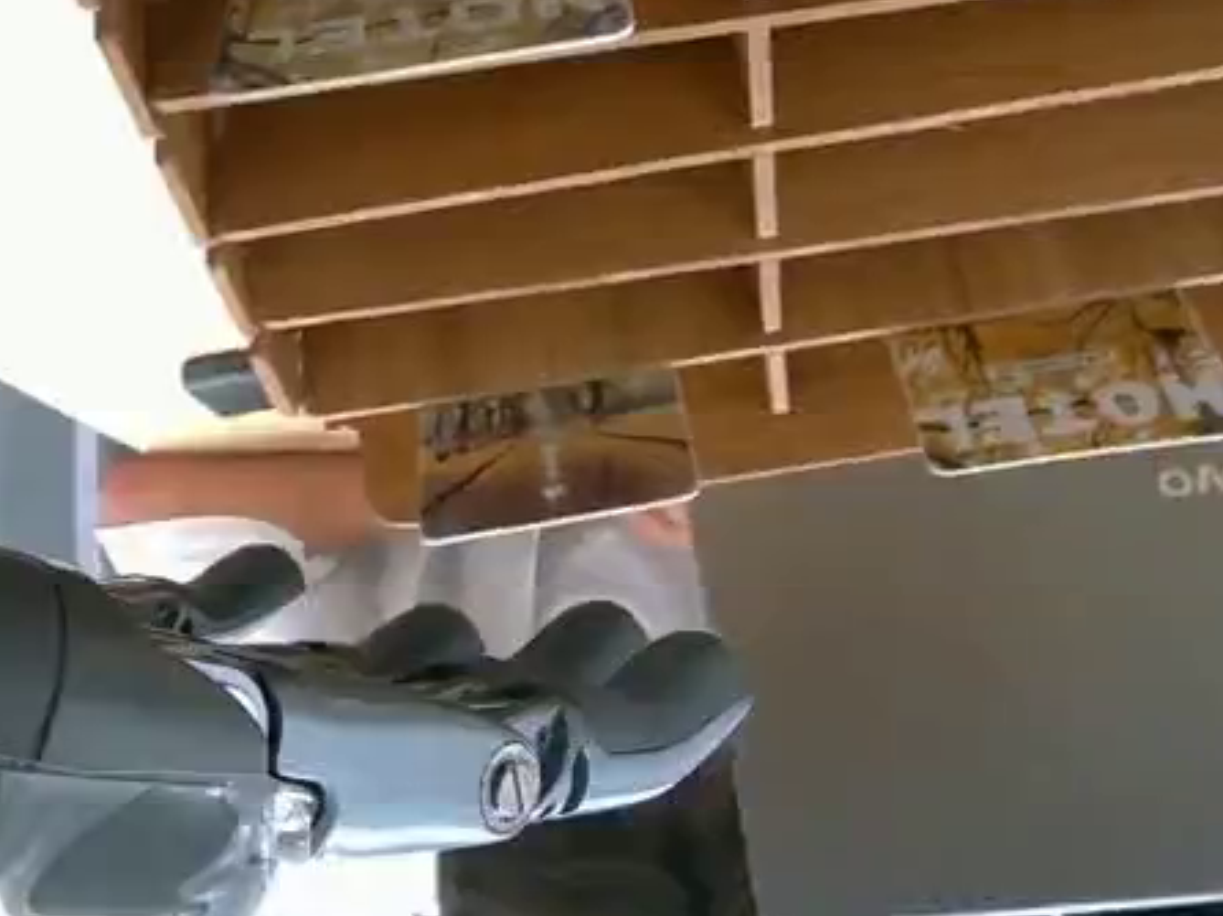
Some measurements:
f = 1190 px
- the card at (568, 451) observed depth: 236 mm
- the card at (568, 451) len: 54 mm
